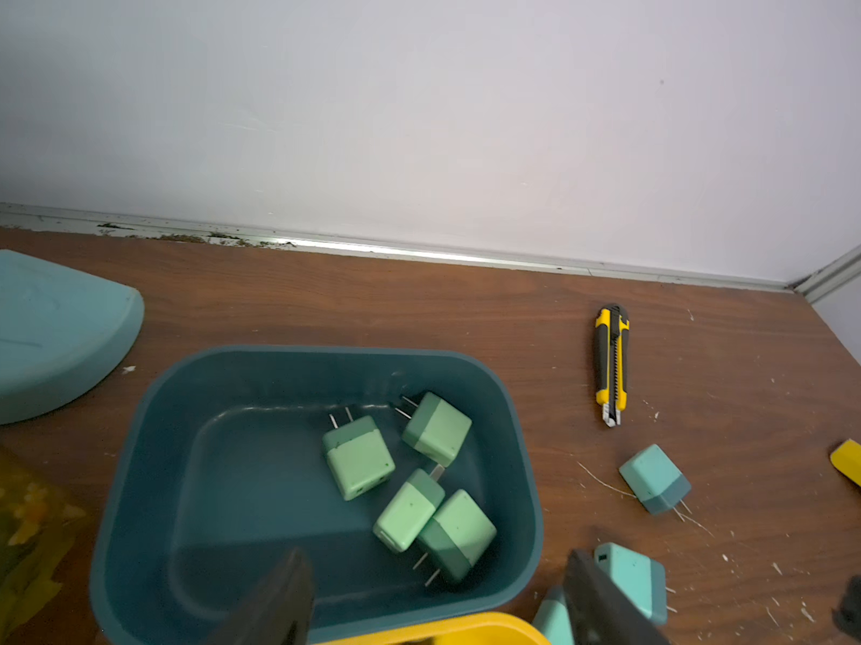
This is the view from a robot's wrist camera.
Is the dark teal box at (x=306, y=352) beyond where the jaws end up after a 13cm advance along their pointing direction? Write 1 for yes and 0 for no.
1
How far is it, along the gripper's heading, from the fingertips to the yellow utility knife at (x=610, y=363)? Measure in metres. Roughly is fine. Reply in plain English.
Ignoring sideways offset, the yellow utility knife at (x=610, y=363) is ahead of the fingertips along the gripper's pointing direction by 0.29m.
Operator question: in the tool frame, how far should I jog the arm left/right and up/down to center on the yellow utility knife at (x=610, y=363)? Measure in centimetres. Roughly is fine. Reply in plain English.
To center the yellow utility knife at (x=610, y=363) on the tool axis, the gripper moves 20cm to the right and 11cm down.
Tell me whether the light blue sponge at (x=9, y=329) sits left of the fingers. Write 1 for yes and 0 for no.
1
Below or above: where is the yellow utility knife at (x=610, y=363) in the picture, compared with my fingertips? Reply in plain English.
The yellow utility knife at (x=610, y=363) appears above the fingertips in the picture.
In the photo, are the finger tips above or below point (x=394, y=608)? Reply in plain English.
The finger tips appear above point (x=394, y=608) in the photo.
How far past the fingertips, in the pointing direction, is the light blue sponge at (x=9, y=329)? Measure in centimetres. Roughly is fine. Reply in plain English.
Along where the gripper points, the separation between its tips and the light blue sponge at (x=9, y=329) is 18cm.
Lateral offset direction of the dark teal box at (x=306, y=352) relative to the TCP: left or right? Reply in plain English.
To line up with the dark teal box at (x=306, y=352), the gripper must shift left.
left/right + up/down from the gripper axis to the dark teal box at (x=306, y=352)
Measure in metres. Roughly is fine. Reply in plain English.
To line the gripper up with the dark teal box at (x=306, y=352) in its own frame, it should move 0.09m to the left and 0.03m down.
